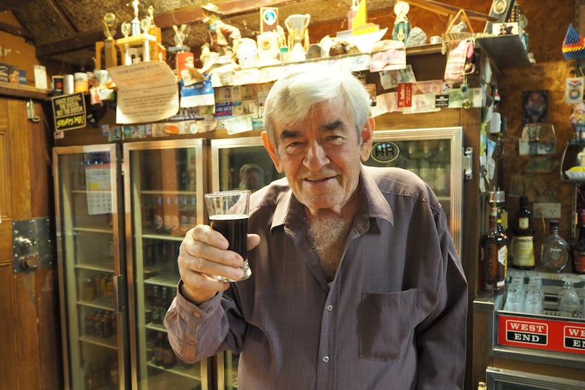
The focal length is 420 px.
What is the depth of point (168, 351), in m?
3.258
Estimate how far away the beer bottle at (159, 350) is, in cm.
329.3
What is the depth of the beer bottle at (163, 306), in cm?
327.9
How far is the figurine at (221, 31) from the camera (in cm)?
272.7
